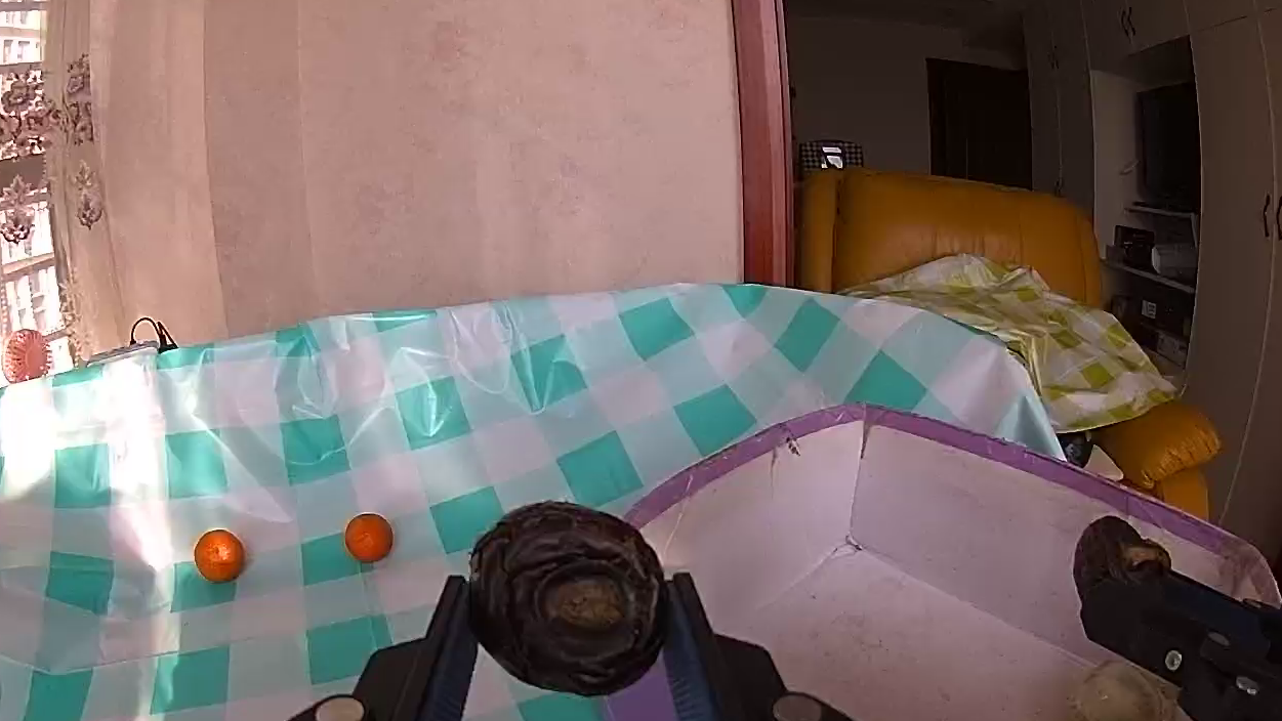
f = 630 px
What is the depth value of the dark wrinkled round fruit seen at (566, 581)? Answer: It's roughly 0.108 m from the lens.
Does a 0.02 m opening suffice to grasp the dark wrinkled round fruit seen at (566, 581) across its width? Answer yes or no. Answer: No.
